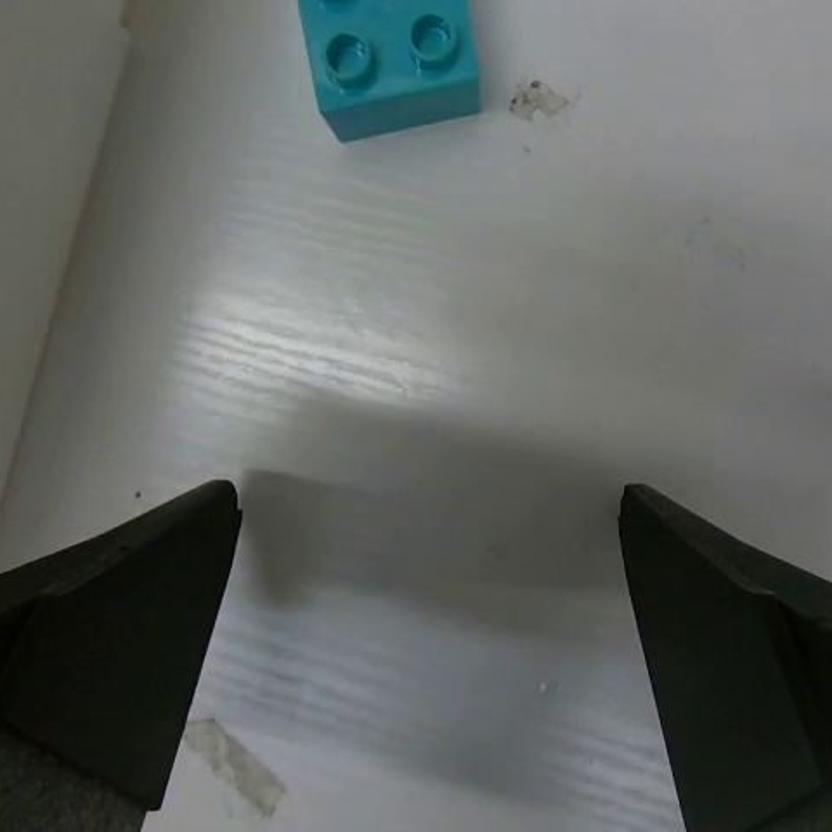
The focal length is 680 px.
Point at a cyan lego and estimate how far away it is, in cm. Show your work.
Location: (392, 61)
Edge pixels: (313, 73), (473, 43)
Apparent span = sqrt((473 - 313)**2 + (73 - 43)**2) = 163 px
Actual span ~ 3.1 cm
Depth = focal length * actual span / apparent span = 680 * 3.1 / 163 = 12.9 cm
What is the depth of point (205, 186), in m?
0.148
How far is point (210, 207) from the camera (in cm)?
14.9
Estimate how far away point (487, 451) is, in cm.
15.1
